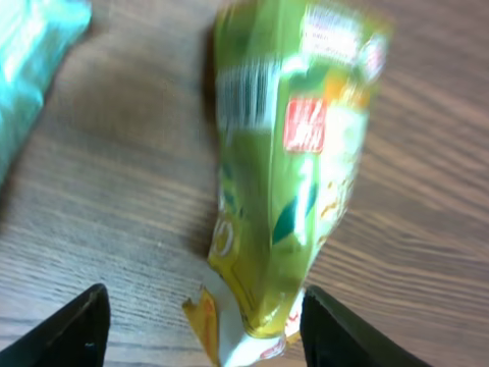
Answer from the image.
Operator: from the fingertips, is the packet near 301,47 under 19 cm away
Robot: yep
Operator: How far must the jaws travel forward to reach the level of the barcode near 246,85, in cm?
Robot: Approx. 3.7 cm.
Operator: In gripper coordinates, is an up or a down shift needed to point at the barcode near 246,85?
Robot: Up.
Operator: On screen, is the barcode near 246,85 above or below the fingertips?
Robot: Above.
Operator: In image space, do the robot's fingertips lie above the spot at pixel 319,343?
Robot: Yep.
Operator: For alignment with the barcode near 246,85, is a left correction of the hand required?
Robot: nope
